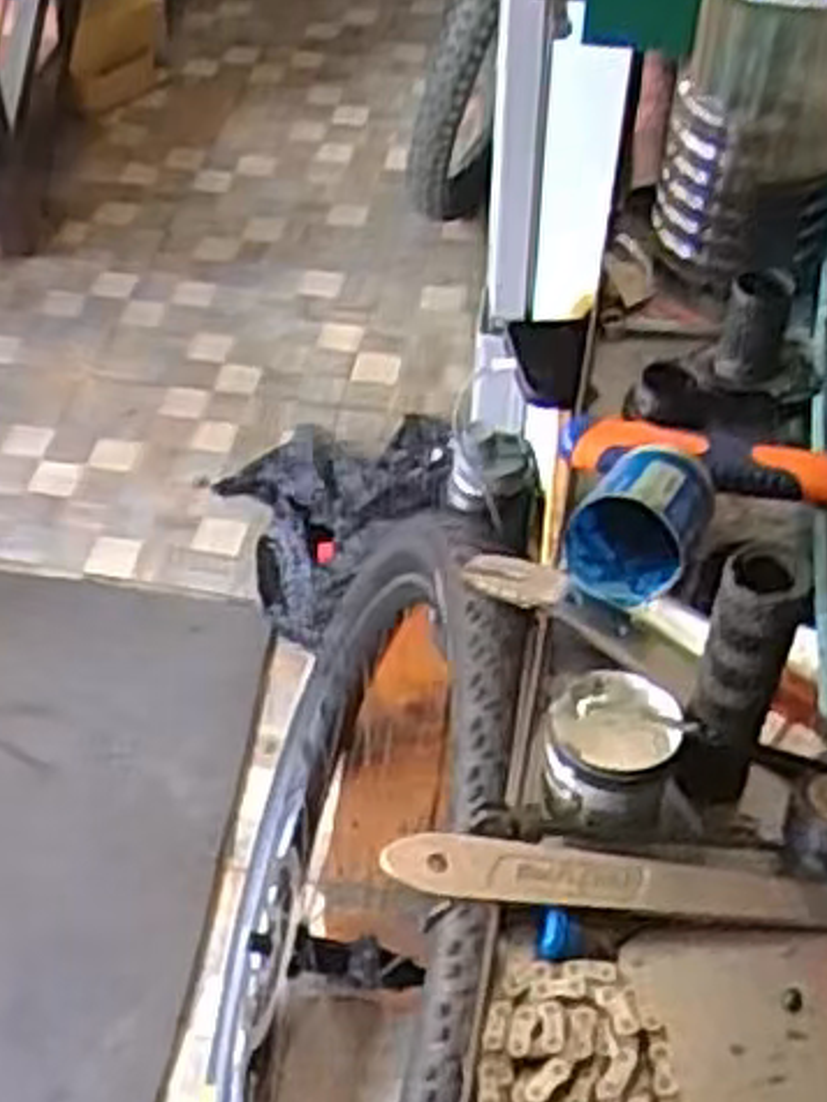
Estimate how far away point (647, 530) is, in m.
0.660
